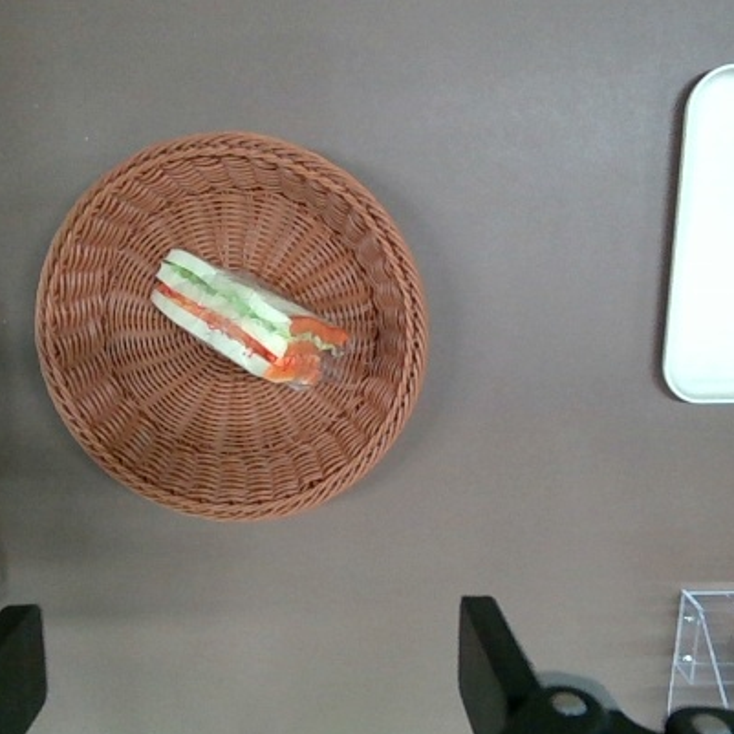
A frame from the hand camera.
Question: so where's the sandwich relative to the camera? x, y, z please, in cm, axes x right, y down, z forward.
Answer: (-6.3, -3.0, 46.8)

